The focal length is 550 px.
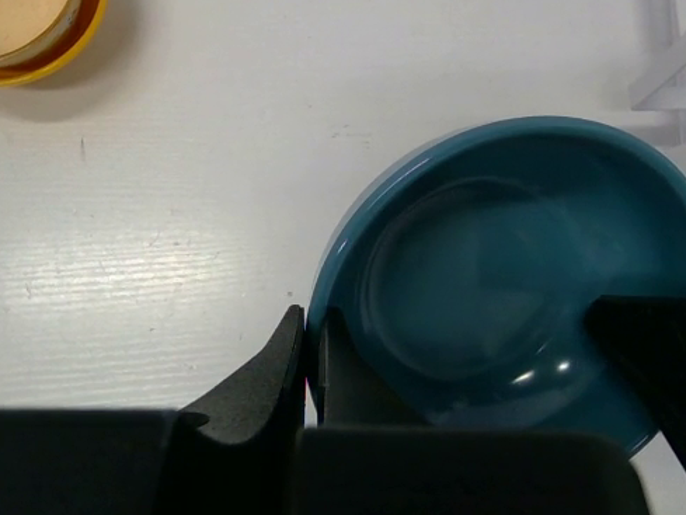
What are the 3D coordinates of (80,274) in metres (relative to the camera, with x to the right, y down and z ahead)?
(-0.162, 0.010, 0.337)

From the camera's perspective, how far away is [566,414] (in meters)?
0.180

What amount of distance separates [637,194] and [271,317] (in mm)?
240

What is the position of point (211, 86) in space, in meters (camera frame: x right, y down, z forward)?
(-0.087, -0.113, 0.361)

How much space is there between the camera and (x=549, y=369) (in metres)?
0.186

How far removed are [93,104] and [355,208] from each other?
0.933 ft

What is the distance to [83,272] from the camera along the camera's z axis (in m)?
0.337

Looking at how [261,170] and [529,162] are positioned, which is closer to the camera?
[529,162]

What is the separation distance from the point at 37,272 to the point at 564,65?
383 mm

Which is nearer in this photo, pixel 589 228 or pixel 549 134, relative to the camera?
pixel 549 134

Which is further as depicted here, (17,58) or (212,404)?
(17,58)

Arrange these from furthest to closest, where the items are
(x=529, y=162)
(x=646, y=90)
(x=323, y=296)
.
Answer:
(x=646, y=90)
(x=529, y=162)
(x=323, y=296)

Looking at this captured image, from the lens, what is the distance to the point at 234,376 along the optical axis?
96mm

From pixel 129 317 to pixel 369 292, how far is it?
21.7 cm

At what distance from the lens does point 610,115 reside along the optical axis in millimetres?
393

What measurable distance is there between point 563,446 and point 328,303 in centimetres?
10.5

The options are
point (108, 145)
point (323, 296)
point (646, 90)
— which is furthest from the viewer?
point (108, 145)

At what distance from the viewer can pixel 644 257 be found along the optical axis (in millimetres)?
165

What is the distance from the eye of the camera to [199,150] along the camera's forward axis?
35.5 centimetres

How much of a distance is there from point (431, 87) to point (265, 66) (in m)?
0.114

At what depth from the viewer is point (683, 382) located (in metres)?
0.147

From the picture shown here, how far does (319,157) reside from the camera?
364 millimetres

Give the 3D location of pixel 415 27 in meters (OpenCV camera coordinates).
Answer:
(0.051, -0.161, 0.383)
